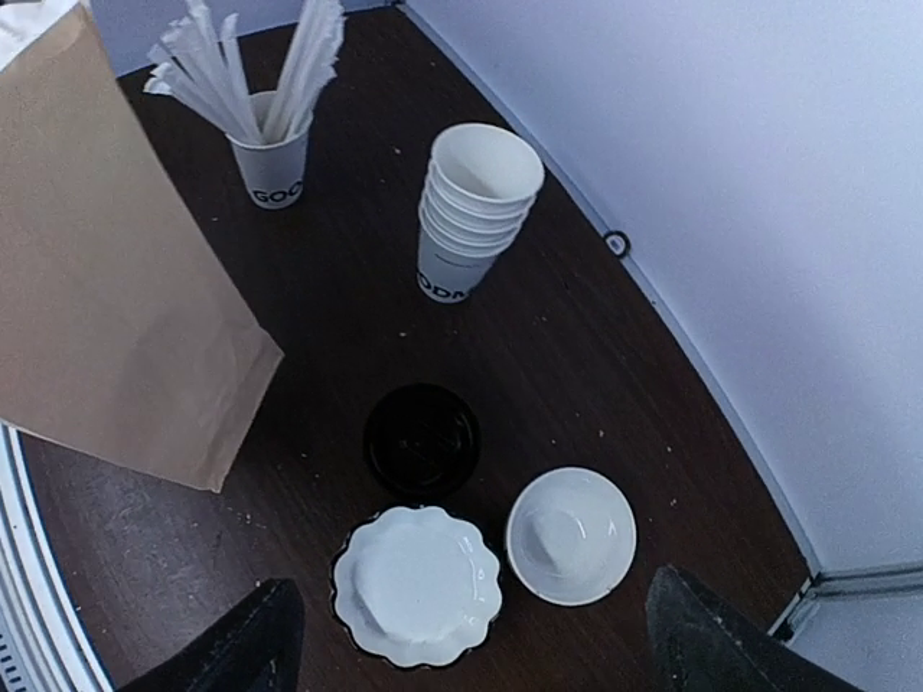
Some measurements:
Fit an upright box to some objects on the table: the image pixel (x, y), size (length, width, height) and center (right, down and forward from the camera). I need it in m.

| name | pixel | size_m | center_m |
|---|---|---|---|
| white bowl | [414, 587] | [0.131, 0.131, 0.034] | [-0.039, 0.201, 0.373] |
| white bowl | [571, 532] | [0.115, 0.110, 0.059] | [0.088, 0.169, 0.403] |

